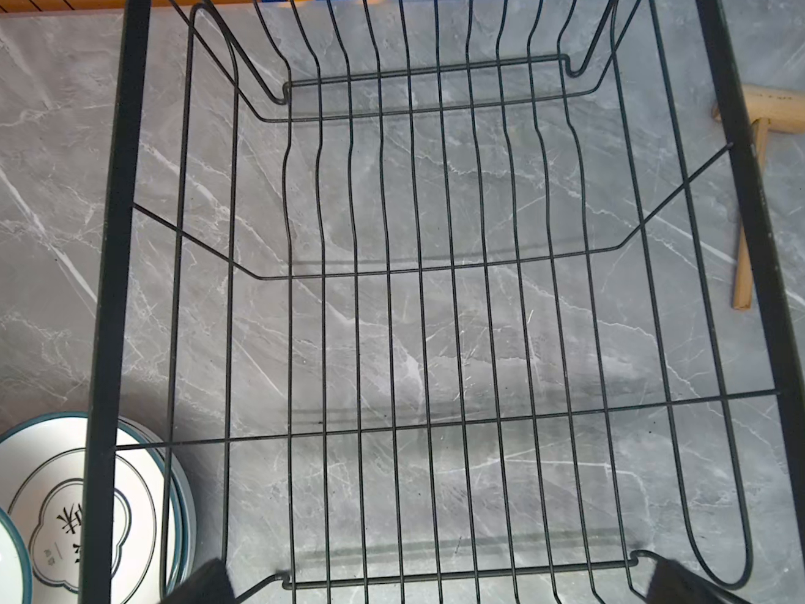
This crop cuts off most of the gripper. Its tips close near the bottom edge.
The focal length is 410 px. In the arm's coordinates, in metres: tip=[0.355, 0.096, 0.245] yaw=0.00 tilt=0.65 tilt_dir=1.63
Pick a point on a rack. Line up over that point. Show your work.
Rack: at (454, 117)
Spot straight below the gripper: (457, 474)
Error right in the image ≈ 0.001 m
Error up in the image ≈ 0.293 m
Image right, in the arm's axes = (cos(yaw), sin(yaw)) = (cos(0.00), sin(0.00)) = (1.000, 0.000)
Image up, in the arm's axes = (-sin(yaw), cos(yaw)) = (0.000, 1.000)
Move = error right · image right + error up · image up = 0.001 · (1.000, 0.000) + 0.293 · (0.000, 1.000) = (0.001, 0.293) m
New position = tip + move = (0.355, 0.096) + (0.001, 0.293) = (0.356, 0.389) m
Distance to move = √(0.001² + 0.293²) = 0.293 m
Already lined up (within 0.02 m)? 0.293 ≥ 0.02, so no
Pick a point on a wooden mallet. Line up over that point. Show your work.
Wooden mallet: at (784, 111)
Spot straight below the gripper: (457, 474)
Error right in the image ≈ 0.275 m
Error up in the image ≈ 0.272 m
Image right, in the arm's axes = (cos(yaw), sin(yaw)) = (cos(0.00), sin(0.00)) = (1.000, 0.000)
Image up, in the arm's axes = (-sin(yaw), cos(yaw)) = (0.000, 1.000)
Move = error right · image right + error up · image up = 0.275 · (1.000, 0.000) + 0.272 · (0.000, 1.000) = (0.275, 0.272) m
New position = tip + move = (0.355, 0.096) + (0.275, 0.272) = (0.630, 0.368) m
Distance to move = √(0.275² + 0.272²) = 0.387 m
Already lined up (within 0.02 m)? 0.387 ≥ 0.02, so no
